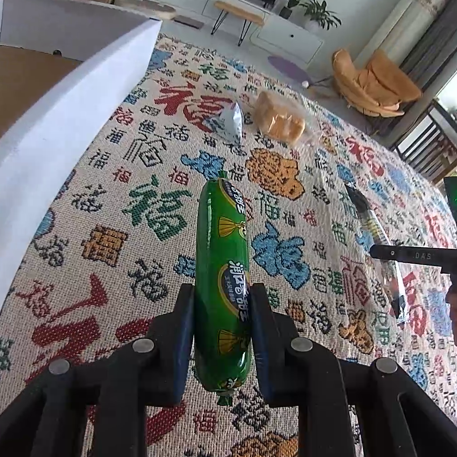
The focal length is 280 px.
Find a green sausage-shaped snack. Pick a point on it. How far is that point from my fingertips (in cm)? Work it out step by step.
Where the fingertips would meet: at (220, 294), depth ≈ 13.1 cm
Green sausage-shaped snack: at (221, 265), depth ≈ 11.3 cm
Forward = object depth - fingertip depth = 11.3 - 13.1 = -1.8 cm
Right of the fingertips ≈ 0.0 cm
Down from the fingertips ≈ -1.7 cm
Distance = √(forward² + right² + down²) = √((-1.8)² + 0.0² + (-1.7)²) = 2.5 cm
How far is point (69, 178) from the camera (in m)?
0.241
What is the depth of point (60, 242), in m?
0.205
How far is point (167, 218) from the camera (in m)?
0.263
